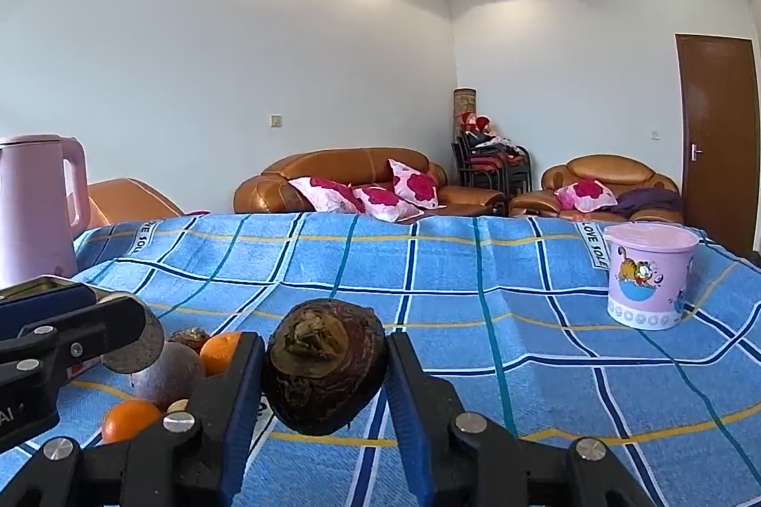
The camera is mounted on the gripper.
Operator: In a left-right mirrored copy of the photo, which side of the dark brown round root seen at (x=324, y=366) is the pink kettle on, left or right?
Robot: Right
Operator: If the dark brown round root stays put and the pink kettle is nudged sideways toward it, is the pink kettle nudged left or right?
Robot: Right
